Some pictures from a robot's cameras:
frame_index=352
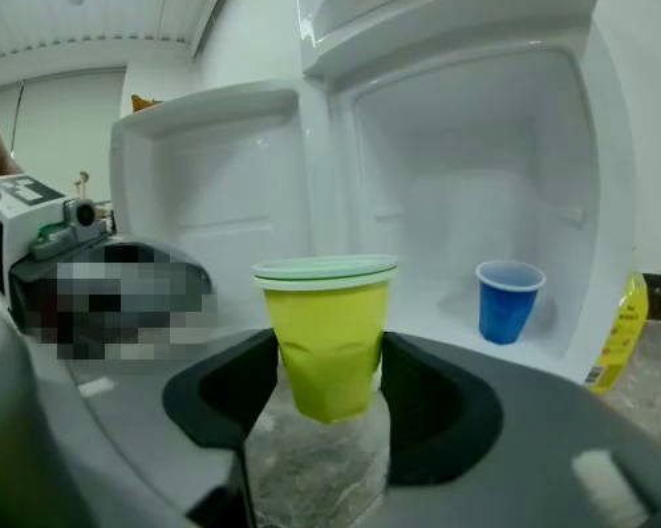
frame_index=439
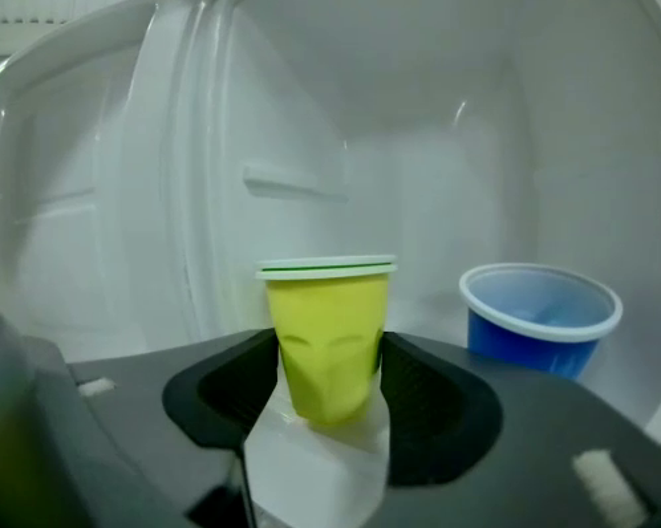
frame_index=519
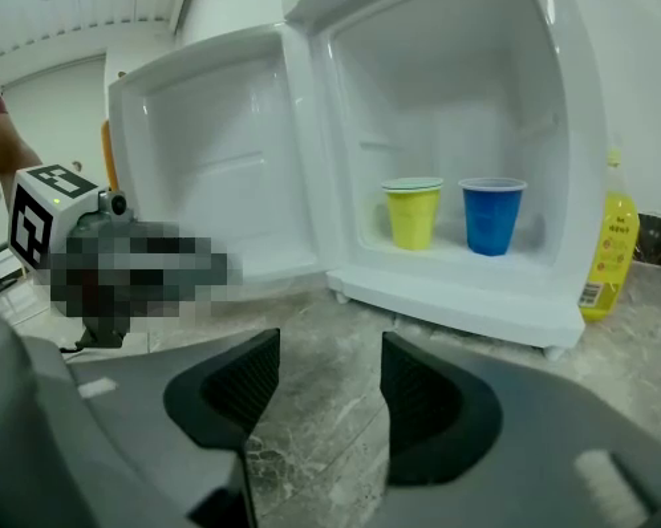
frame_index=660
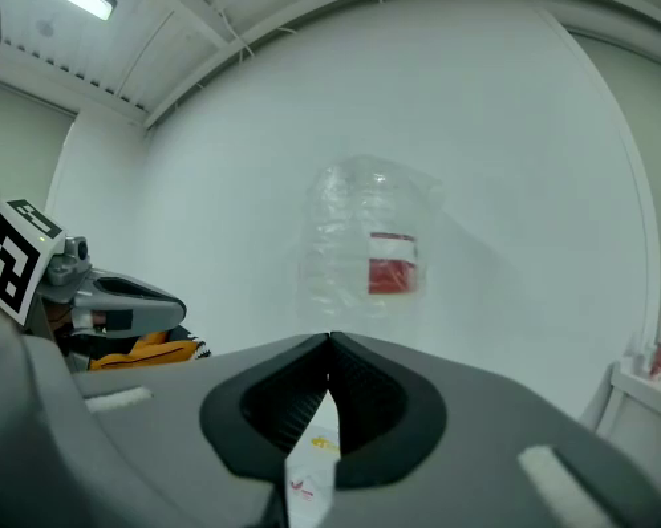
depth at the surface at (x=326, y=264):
0.37 metres.
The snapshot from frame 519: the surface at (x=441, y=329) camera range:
0.22 metres.
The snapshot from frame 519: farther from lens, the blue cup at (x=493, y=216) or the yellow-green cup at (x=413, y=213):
The yellow-green cup.
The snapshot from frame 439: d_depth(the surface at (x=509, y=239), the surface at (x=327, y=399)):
0.05 metres.
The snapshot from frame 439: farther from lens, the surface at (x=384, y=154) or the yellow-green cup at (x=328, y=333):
The surface at (x=384, y=154).
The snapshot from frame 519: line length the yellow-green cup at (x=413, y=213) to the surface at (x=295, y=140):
0.17 metres.
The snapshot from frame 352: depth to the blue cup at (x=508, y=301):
0.16 metres.
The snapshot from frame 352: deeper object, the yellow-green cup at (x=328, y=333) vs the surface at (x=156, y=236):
The surface at (x=156, y=236).
